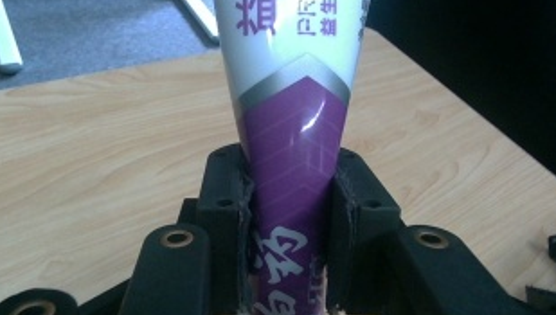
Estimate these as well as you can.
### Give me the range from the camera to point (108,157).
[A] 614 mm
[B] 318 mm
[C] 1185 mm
B

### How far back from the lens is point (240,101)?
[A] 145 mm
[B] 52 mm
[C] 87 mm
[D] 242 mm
C

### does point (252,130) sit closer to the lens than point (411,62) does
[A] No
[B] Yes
B

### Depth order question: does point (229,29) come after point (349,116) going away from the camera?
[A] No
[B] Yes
A

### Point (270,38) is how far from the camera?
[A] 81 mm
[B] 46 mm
A

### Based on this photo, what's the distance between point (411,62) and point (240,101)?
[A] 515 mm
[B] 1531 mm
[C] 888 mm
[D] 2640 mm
A

